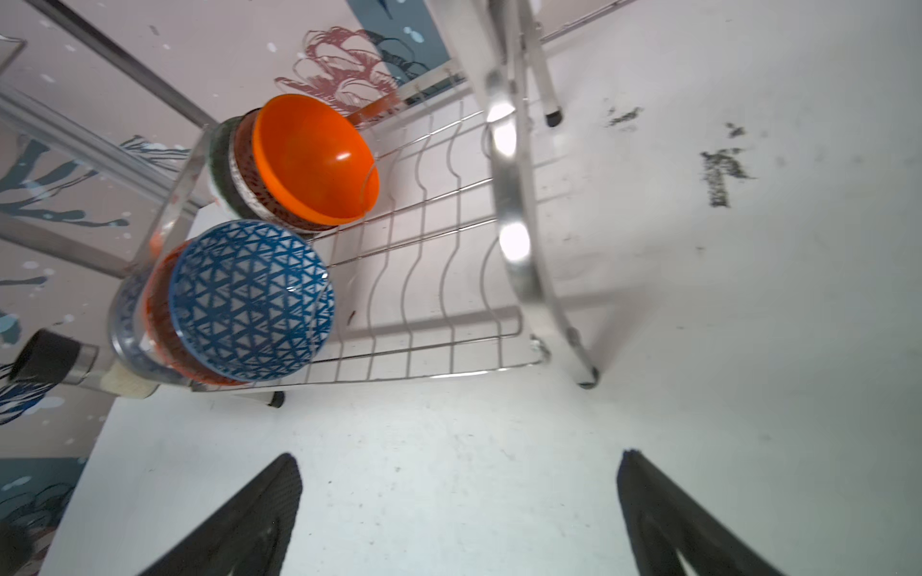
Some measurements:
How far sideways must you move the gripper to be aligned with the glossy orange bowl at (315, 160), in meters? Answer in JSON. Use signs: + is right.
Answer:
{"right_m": -0.135}
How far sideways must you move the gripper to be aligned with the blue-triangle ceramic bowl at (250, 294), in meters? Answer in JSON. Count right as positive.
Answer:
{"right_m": -0.178}
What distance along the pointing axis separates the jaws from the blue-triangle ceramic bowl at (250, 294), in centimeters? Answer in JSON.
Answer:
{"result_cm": 18.6}
